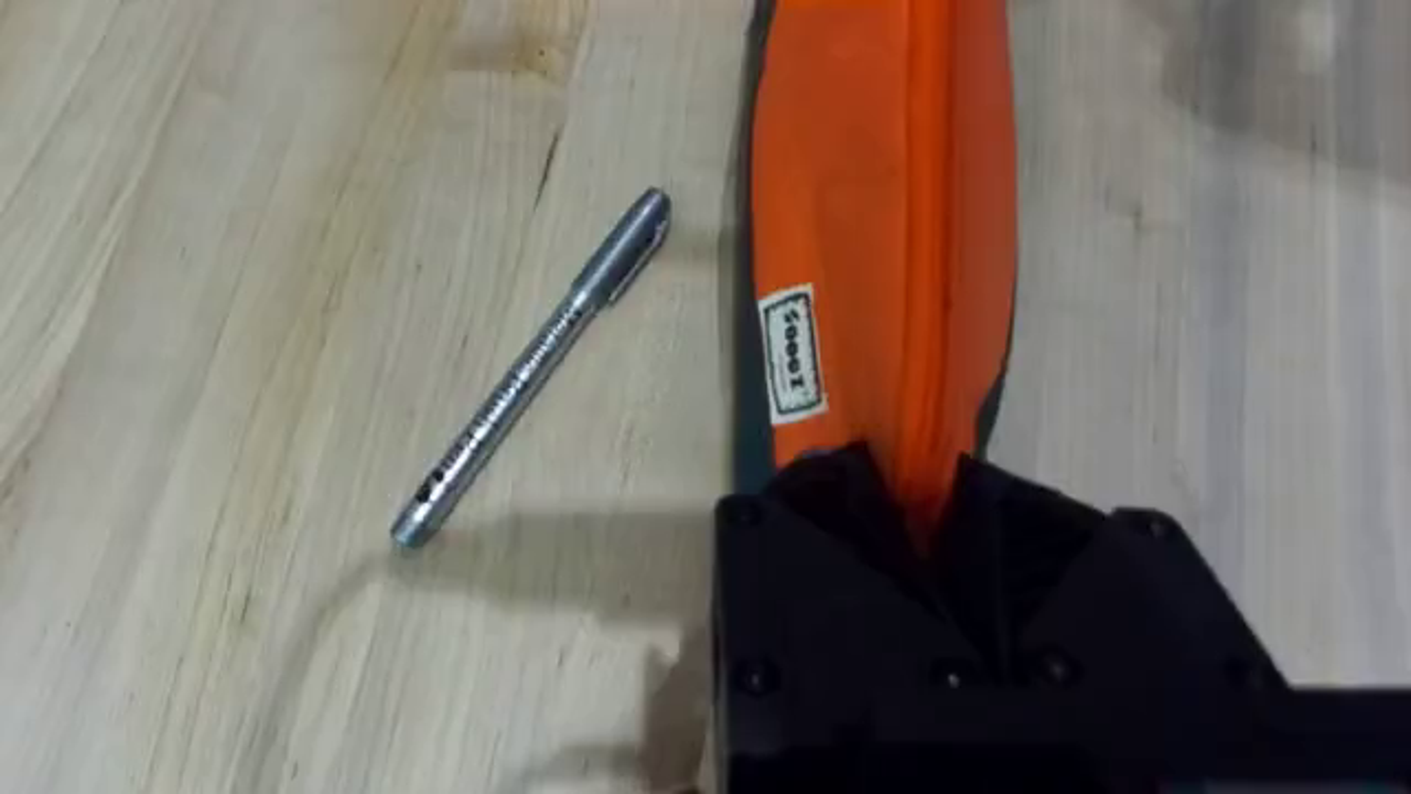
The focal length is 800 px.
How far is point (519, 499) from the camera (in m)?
0.26
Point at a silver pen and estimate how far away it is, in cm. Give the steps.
Position in the image: (629, 245)
Edges: (398, 544), (667, 197)
Apparent span = sqrt((667 - 398)^2 + (544 - 197)^2) = 439 px
Actual span ≈ 14.2 cm
Distance = focal length * actual span / apparent span = 800 * 14.2 / 439 = 25.9 cm
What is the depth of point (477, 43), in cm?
29.8
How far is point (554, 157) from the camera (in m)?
0.29
